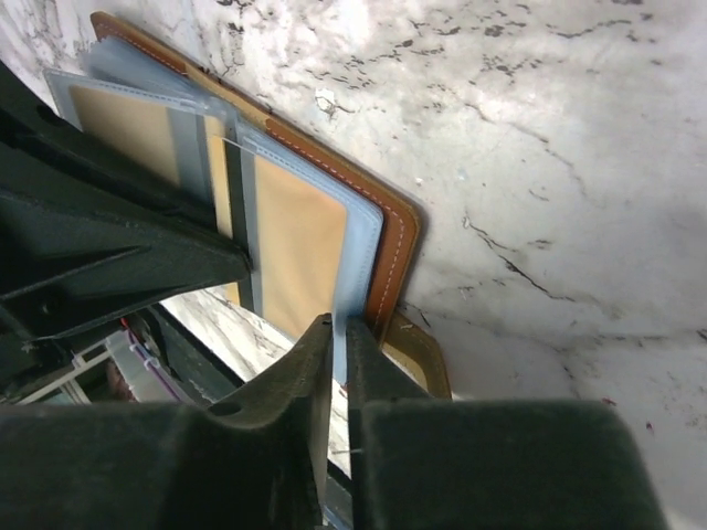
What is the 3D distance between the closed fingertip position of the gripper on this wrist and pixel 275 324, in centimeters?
5.5

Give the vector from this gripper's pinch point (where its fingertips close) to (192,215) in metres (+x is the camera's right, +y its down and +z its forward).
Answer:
(-0.056, -0.039, 0.014)

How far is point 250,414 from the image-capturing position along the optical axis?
0.069 m

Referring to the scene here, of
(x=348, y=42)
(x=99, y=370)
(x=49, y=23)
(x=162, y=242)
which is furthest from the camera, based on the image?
(x=99, y=370)

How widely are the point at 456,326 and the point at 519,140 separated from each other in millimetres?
57

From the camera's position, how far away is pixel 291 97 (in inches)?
4.87

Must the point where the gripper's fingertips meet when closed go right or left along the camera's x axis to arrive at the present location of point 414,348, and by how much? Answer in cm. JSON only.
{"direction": "right", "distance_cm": 2.4}

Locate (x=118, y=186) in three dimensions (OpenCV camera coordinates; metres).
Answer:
(-0.084, -0.029, 0.151)

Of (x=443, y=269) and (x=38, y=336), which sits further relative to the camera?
(x=38, y=336)

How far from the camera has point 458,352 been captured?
0.128 m

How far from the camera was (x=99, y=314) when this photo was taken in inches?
6.27

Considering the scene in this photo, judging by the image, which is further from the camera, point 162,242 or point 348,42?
point 162,242

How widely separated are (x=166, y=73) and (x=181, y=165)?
0.032 m

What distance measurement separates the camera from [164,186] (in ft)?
0.533

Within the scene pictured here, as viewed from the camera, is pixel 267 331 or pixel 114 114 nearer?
pixel 114 114

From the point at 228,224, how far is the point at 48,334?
0.075m

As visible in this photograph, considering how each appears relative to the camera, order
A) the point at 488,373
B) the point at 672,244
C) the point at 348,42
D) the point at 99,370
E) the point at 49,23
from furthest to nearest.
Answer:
the point at 99,370 → the point at 49,23 → the point at 488,373 → the point at 348,42 → the point at 672,244

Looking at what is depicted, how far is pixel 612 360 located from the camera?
9.4cm

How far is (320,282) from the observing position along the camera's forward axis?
0.150 metres

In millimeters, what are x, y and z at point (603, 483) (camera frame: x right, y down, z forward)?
(17, 15, 29)

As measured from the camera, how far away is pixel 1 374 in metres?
0.377

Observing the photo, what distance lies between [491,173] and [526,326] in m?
0.039

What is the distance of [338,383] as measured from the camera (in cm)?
19.6

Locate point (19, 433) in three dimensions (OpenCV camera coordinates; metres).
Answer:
(-0.025, 0.012, 0.032)

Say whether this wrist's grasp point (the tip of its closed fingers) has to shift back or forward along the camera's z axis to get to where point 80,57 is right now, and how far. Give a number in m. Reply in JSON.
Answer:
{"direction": "forward", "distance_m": 0.069}

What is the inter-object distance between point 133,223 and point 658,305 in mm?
145

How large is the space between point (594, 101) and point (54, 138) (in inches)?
6.12
